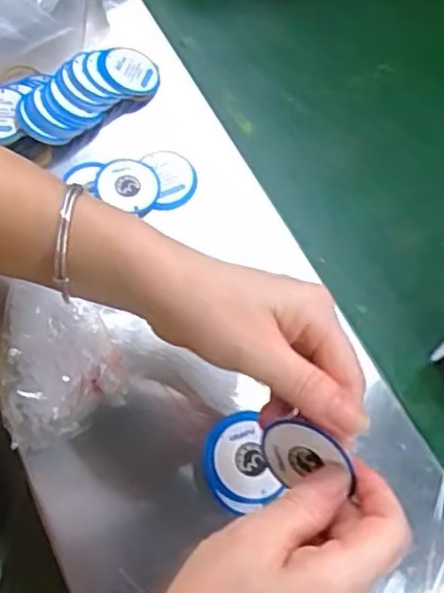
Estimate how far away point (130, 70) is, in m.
0.549
